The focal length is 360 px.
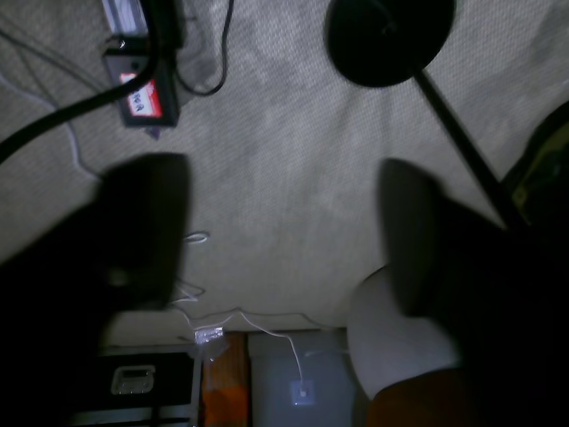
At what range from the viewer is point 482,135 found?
75.4cm

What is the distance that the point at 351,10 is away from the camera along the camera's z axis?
22.35 inches

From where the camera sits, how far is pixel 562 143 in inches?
30.68

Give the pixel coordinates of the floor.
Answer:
(285,172)

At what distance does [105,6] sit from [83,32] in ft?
0.227

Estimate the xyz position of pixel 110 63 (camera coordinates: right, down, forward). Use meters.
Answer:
(-0.256, -0.221, 0.530)

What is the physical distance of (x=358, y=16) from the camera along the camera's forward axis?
1.886ft

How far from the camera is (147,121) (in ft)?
1.981

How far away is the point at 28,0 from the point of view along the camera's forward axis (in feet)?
1.685

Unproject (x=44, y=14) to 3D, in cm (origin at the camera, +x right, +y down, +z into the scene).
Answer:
(-35.6, -29.4, 52.8)

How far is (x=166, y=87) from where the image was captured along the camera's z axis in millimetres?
567

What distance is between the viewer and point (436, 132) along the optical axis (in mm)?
761
